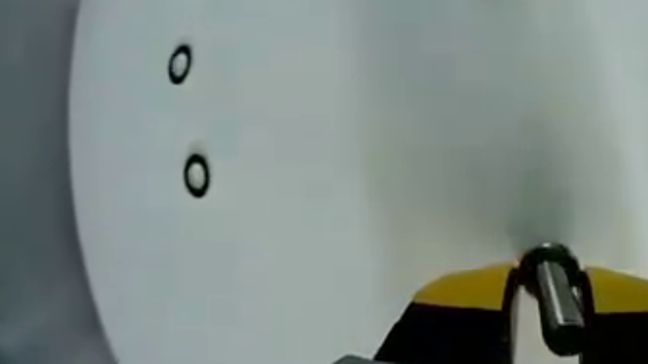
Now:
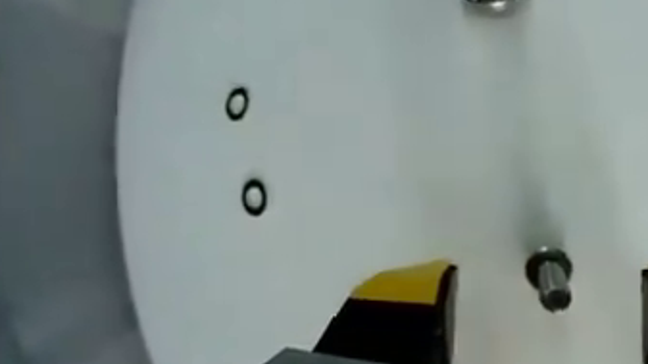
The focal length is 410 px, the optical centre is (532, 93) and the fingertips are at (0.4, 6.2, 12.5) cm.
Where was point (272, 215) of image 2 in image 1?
[216, 196]
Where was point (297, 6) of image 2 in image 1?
out of view
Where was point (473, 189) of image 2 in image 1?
[454, 160]
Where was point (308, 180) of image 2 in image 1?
[258, 154]
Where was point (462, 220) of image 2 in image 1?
[439, 201]
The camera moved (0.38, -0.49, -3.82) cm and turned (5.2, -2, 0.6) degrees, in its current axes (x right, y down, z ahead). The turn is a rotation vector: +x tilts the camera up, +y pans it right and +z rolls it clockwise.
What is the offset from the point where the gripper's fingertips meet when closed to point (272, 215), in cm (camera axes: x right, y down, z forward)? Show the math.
Match in image 1: (216, 196)
Lens distortion: too large to triangulate
Estimated depth ~ 16.7 cm
Right of the camera ~ -12.9 cm
Down from the camera ~ 6.1 cm
Offset = (right, down, depth) - fingertips = (-12.9, 6.1, 16.7) - (0.4, 6.2, 12.5) = (-13.3, -0.1, 4.2) cm
Between the fingers? no
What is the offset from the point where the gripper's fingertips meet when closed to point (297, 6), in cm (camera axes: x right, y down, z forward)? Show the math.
Match in image 1: out of view, so can't triangulate
Estimated depth ~ 19.8 cm
Right of the camera ~ -13.1 cm
Down from the camera ~ -4.8 cm
Offset = (right, down, depth) - fingertips = (-13.1, -4.8, 19.8) - (0.4, 6.2, 12.5) = (-13.5, -11.0, 7.3) cm
Between the fingers? no
